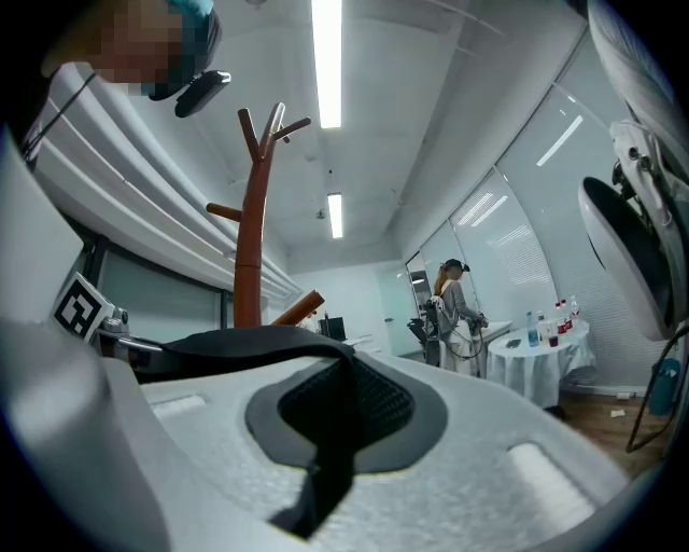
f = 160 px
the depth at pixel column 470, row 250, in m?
About 1.995 meters.
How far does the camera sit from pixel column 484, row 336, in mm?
About 1235 millimeters.
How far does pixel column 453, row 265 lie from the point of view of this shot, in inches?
About 62.3 inches.
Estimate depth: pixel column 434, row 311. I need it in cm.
About 150.7 centimeters.
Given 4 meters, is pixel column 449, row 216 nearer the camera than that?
Yes.
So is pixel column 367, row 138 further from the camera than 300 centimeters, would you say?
No.
